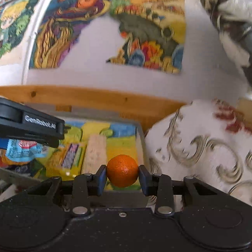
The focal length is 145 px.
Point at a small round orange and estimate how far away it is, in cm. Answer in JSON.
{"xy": [122, 170], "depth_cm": 12.7}
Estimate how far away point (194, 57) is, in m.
0.398
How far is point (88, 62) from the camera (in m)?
0.415
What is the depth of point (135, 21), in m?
0.370
